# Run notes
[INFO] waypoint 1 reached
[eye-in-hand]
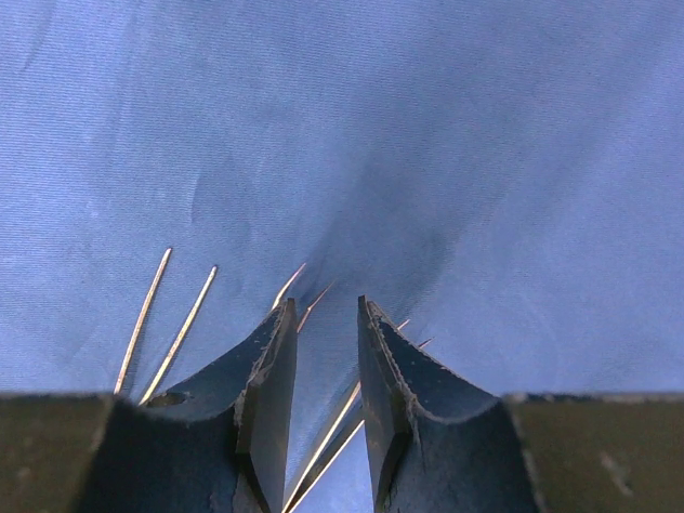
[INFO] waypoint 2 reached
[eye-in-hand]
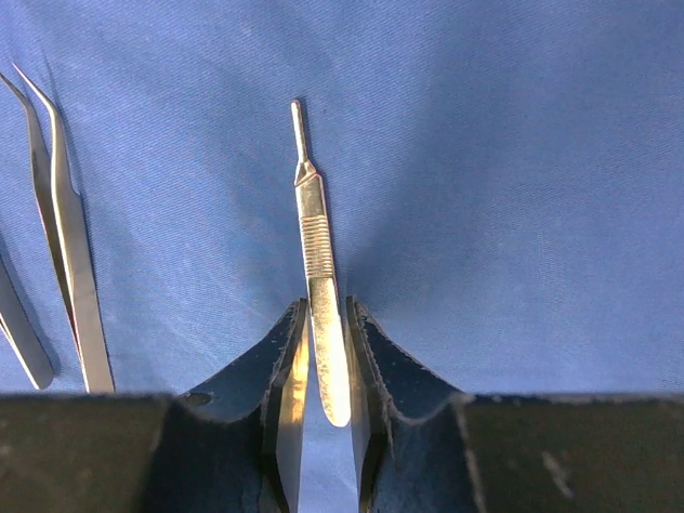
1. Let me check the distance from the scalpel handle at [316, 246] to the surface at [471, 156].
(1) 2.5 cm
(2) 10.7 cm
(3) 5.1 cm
(3) 5.1 cm
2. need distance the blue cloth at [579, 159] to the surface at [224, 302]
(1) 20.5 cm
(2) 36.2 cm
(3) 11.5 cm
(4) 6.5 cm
(3) 11.5 cm
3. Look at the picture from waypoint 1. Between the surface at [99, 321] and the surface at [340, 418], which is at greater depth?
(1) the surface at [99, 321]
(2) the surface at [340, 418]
(2) the surface at [340, 418]
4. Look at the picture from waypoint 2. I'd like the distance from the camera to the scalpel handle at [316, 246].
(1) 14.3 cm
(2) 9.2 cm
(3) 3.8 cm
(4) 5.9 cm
(1) 14.3 cm
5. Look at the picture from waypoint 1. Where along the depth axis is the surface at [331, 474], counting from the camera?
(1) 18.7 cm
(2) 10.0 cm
(1) 18.7 cm
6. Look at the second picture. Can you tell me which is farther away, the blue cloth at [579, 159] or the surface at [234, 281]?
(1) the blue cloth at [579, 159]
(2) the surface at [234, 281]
(2) the surface at [234, 281]
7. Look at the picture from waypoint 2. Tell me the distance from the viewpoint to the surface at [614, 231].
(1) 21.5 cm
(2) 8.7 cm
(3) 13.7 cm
(3) 13.7 cm
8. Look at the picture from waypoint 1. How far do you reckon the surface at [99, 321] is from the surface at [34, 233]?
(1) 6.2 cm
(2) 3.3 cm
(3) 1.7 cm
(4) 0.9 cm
(2) 3.3 cm
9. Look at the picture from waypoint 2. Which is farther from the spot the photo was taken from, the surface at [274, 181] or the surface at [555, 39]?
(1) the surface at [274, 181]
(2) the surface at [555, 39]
(1) the surface at [274, 181]
